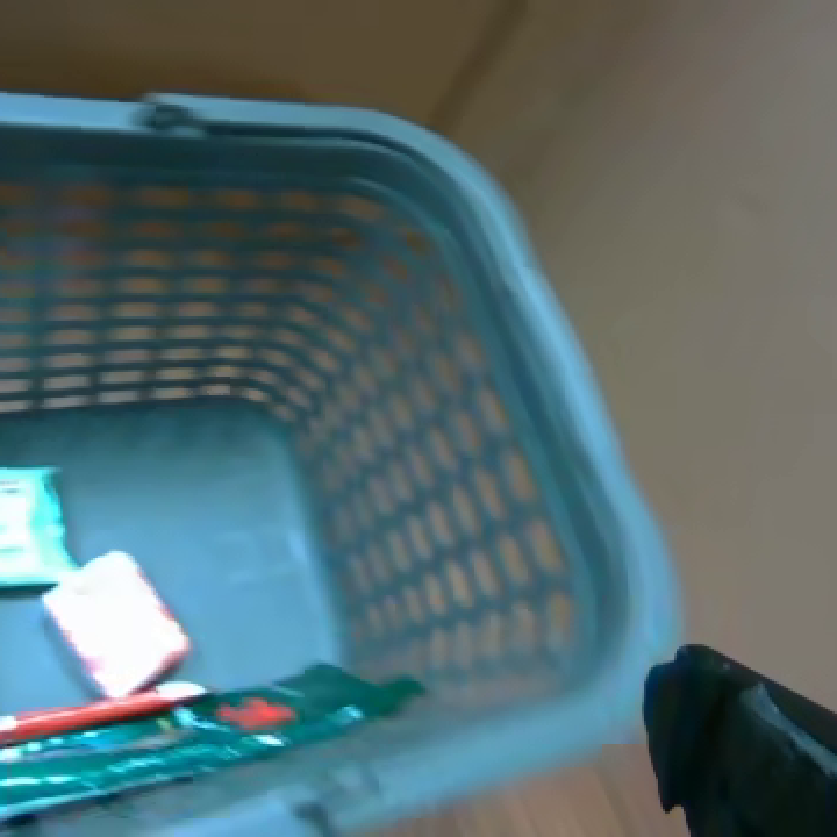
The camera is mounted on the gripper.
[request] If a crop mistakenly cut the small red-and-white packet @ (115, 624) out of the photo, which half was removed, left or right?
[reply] left
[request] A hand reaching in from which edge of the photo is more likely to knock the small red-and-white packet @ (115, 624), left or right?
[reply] left
